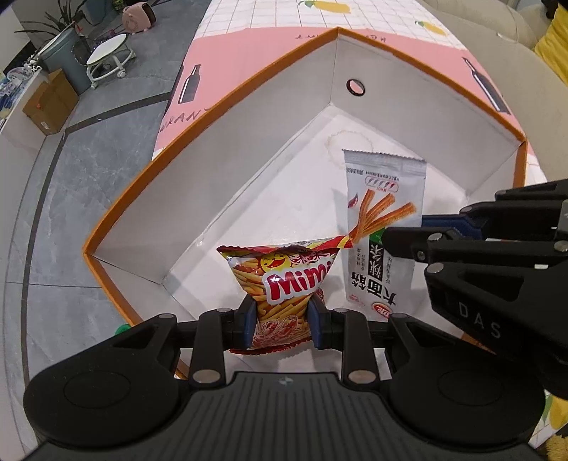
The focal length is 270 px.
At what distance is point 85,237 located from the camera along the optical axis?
2.307 feet

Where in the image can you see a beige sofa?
(497, 35)

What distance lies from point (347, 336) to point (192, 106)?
0.348 metres

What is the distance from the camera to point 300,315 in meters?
0.142

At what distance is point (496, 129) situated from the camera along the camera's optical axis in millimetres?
167

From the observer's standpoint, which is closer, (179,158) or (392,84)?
(179,158)

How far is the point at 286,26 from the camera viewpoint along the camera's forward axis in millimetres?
385

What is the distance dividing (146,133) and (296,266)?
0.952 metres

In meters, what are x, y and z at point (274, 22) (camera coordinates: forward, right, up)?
(0.393, -0.020, 0.421)

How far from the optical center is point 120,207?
0.141 meters

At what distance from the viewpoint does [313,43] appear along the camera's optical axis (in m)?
0.189

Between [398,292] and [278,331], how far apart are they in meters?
0.088

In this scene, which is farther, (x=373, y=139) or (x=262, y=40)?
(x=262, y=40)

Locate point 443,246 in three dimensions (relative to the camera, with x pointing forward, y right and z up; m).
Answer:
(0.096, 0.066, -0.004)

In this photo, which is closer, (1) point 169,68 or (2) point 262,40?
(2) point 262,40

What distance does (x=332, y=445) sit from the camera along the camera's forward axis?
39 millimetres

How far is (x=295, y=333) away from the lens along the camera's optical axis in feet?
0.482

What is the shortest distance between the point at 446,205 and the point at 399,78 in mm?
144
